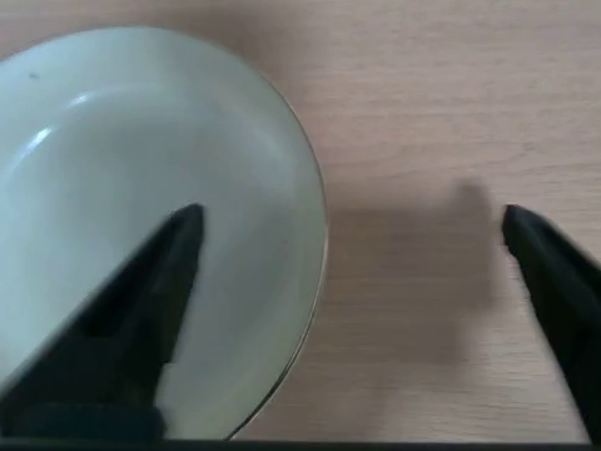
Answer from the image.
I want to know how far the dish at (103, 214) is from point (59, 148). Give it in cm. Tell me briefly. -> Best guess: 3.2 cm.
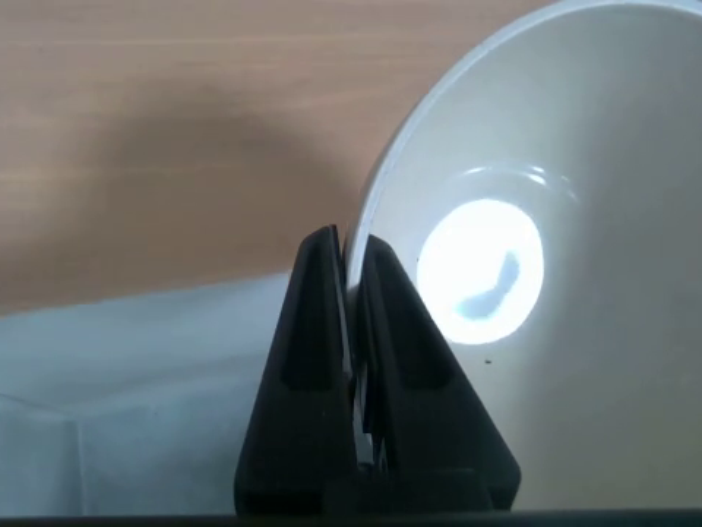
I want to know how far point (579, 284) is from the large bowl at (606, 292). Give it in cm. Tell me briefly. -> Best guess: 0.9 cm.
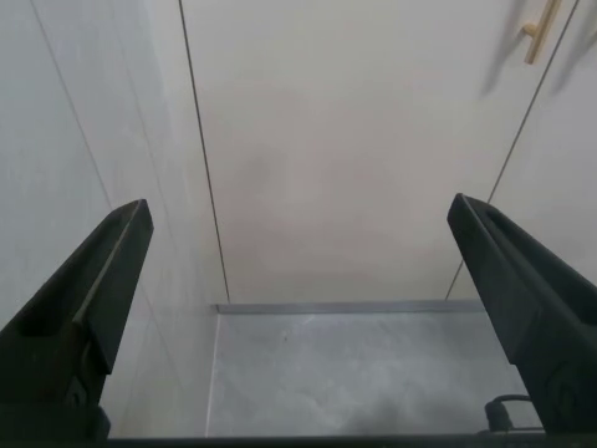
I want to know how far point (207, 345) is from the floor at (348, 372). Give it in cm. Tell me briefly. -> Best guess: 26.2 cm.
